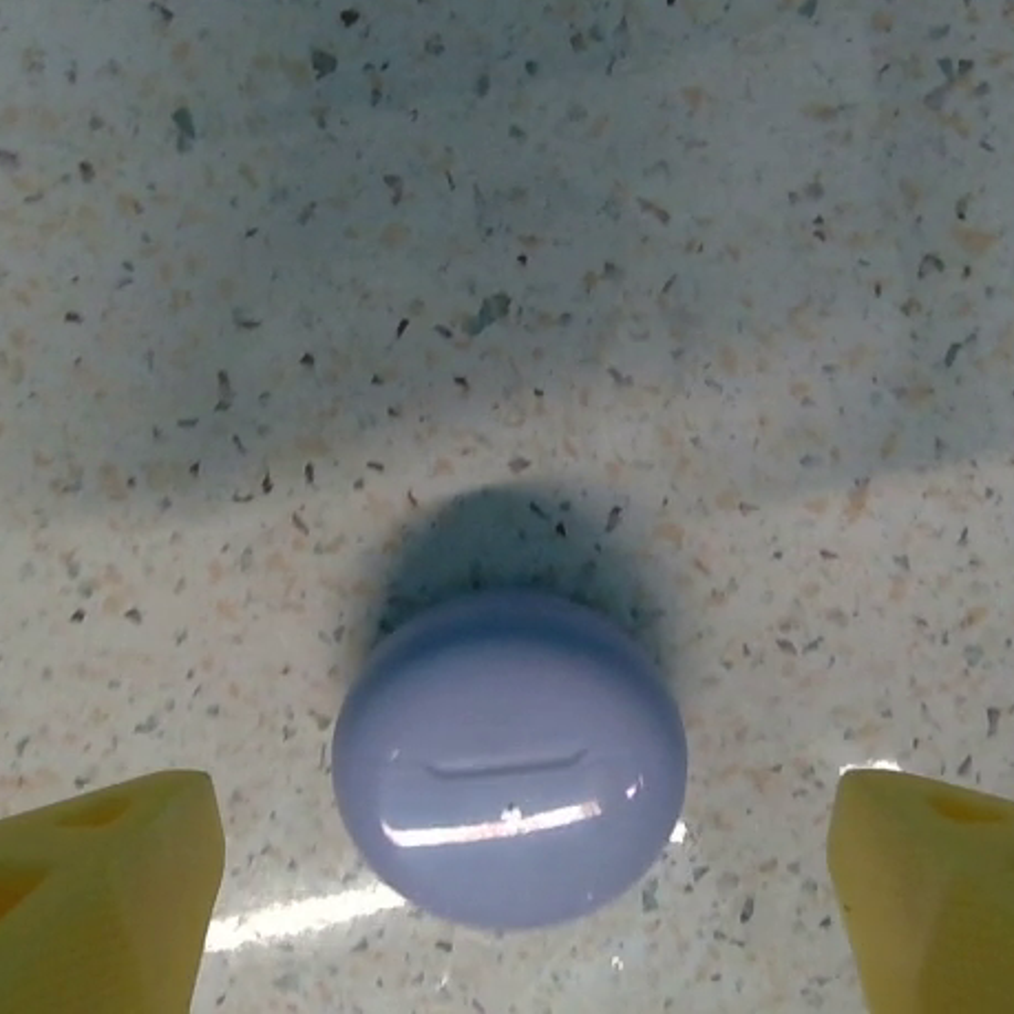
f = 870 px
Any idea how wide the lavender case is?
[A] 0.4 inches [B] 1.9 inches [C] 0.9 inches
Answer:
[B] 1.9 inches
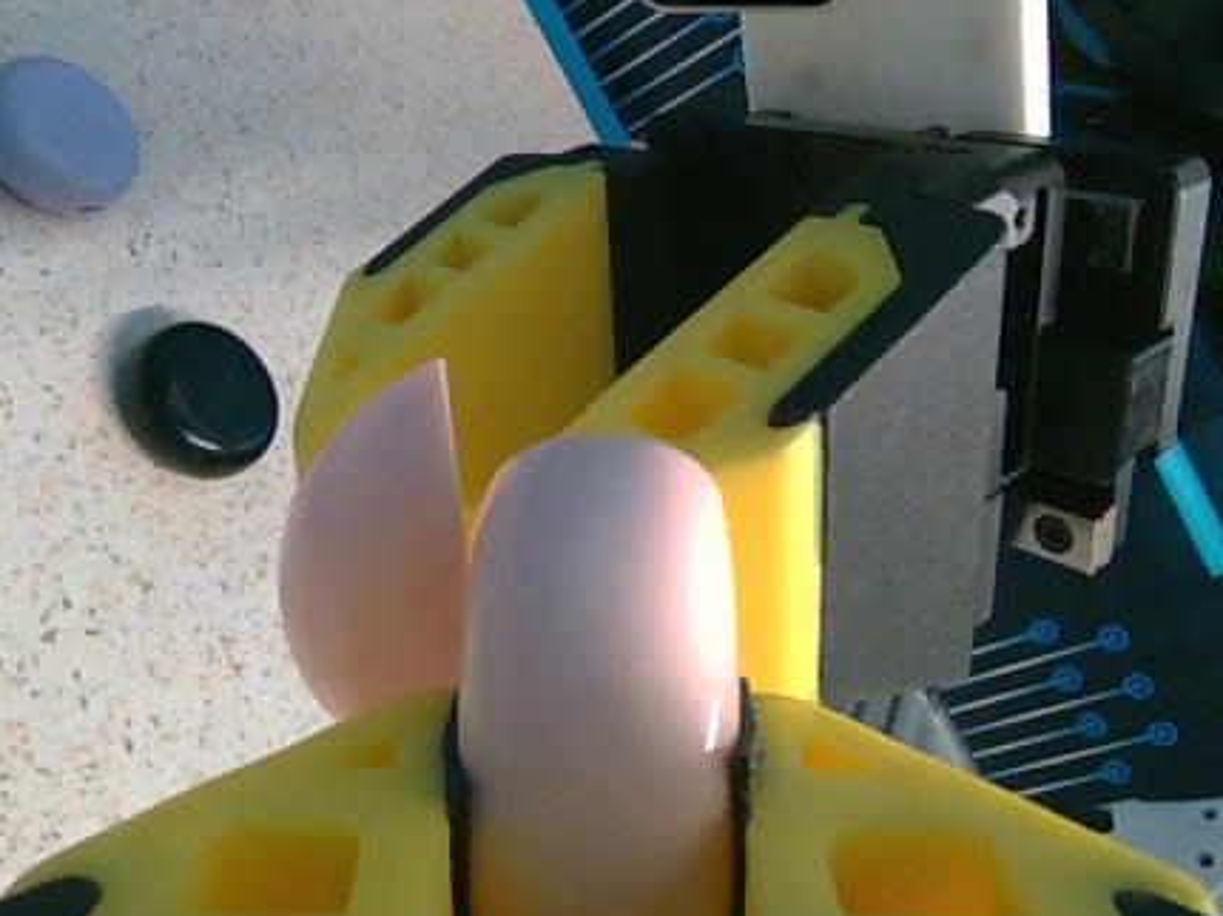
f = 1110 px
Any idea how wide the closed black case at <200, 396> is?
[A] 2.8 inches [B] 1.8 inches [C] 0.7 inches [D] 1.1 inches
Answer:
[B] 1.8 inches
